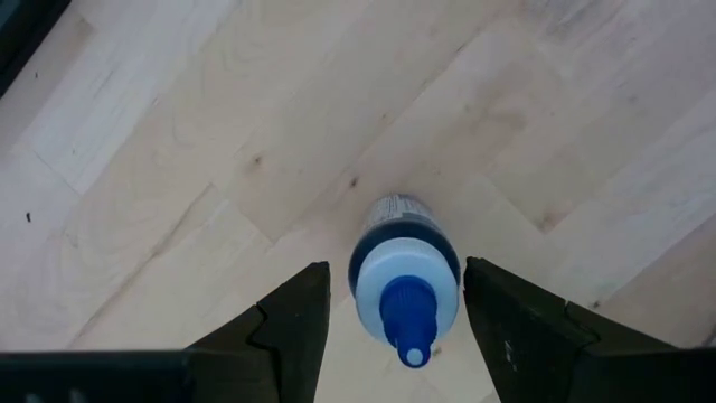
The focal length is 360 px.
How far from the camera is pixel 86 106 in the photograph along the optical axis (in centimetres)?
19.1

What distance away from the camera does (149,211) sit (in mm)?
197

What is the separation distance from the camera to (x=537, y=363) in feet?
0.227

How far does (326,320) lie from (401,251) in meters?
0.028

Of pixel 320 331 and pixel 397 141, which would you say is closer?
pixel 320 331

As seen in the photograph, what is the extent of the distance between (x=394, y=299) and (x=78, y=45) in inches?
8.33

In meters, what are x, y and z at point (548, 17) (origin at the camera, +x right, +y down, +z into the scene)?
(0.088, -0.088, 0.168)

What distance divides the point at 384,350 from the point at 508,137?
130 millimetres

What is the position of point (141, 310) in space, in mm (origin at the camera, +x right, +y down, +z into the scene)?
(-126, 61, 207)

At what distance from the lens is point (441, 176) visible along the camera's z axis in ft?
0.599

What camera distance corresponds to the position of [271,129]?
0.186 metres

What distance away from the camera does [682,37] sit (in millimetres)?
165

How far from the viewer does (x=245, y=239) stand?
0.641 feet

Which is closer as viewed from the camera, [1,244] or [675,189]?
[675,189]

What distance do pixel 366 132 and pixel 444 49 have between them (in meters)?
0.054

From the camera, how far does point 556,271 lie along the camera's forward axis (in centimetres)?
18.5

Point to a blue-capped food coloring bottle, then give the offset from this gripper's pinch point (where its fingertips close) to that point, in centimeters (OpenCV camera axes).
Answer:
[404, 286], offset (0.0, 0.1, -2.1)
